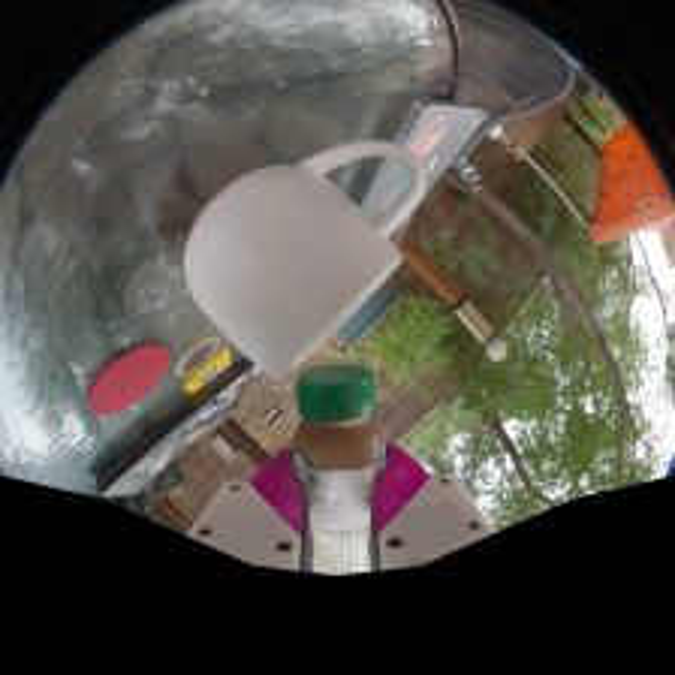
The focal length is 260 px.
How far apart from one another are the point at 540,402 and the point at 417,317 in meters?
2.105

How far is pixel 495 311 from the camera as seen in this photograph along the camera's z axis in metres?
2.693

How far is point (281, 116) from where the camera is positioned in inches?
5.36

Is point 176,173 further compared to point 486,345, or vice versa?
point 486,345

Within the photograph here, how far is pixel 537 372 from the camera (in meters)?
2.592

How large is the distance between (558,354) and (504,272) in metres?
1.361

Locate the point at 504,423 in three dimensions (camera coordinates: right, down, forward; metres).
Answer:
(2.192, 1.145, 2.808)

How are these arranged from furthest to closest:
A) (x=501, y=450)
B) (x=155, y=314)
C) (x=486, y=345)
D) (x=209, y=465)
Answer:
(x=209, y=465) > (x=501, y=450) > (x=486, y=345) > (x=155, y=314)

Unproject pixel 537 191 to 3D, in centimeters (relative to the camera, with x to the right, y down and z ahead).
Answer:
(294.6, -212.8, 251.4)

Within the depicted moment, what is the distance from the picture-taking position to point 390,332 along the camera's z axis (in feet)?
9.842

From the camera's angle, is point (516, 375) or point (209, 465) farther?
point (209, 465)

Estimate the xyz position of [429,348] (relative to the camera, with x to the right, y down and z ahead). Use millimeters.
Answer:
(1020, 133, 2813)

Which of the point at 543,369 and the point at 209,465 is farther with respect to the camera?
the point at 209,465

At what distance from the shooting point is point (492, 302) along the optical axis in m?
2.718

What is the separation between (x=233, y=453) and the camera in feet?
12.412

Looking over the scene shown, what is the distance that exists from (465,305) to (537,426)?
209.7 cm

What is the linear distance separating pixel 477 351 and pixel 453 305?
64.9cm

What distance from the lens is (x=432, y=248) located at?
8.376 feet

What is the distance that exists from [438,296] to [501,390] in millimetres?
1362

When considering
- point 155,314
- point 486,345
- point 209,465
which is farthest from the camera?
point 209,465

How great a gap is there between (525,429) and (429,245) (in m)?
2.701

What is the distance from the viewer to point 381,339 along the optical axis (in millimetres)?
3042

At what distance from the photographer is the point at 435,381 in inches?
115.97
